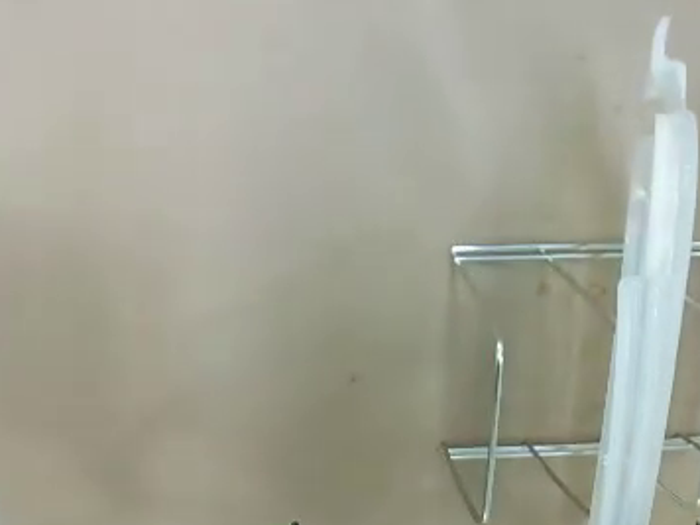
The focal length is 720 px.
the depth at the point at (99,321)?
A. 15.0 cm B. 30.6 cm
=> B
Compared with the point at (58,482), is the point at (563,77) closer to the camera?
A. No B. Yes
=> B
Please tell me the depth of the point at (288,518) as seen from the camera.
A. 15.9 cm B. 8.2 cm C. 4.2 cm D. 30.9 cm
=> D
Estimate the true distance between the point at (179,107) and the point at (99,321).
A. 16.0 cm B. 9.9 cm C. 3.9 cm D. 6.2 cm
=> B
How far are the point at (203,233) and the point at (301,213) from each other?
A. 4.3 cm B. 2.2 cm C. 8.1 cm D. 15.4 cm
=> A
